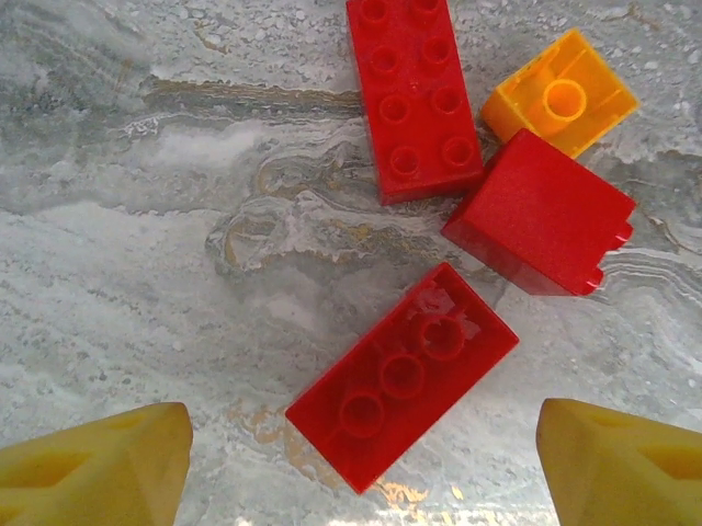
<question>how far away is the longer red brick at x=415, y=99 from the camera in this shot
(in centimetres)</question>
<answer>13.2</answer>
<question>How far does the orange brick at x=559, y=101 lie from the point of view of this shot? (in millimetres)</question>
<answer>133</answer>
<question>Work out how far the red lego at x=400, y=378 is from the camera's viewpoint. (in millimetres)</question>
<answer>127</answer>
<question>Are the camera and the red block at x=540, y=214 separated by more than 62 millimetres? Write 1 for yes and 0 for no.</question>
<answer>1</answer>
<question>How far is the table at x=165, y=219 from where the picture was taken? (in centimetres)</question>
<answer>14.9</answer>
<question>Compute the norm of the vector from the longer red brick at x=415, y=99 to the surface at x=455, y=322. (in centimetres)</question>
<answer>6.9</answer>
